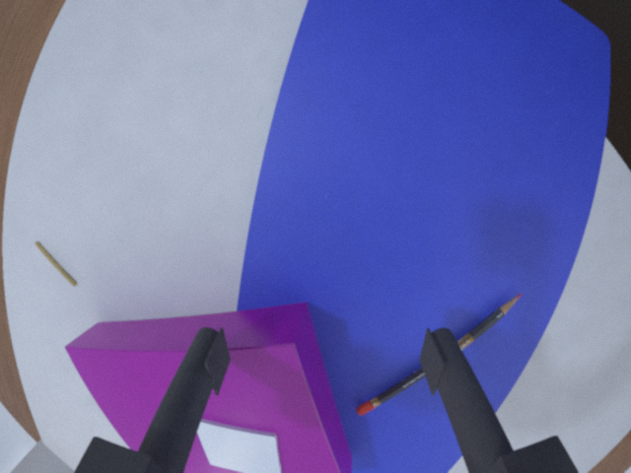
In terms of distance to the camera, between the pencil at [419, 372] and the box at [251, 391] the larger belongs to the pencil.
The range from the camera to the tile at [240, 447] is 15.5 centimeters.
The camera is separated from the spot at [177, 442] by 7.3 centimeters.
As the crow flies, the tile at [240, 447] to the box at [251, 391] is 5.7 centimeters.
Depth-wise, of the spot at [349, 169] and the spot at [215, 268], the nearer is the spot at [349, 169].
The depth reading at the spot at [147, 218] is 18.1 centimeters.
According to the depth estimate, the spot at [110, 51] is 15.6 centimeters from the camera.
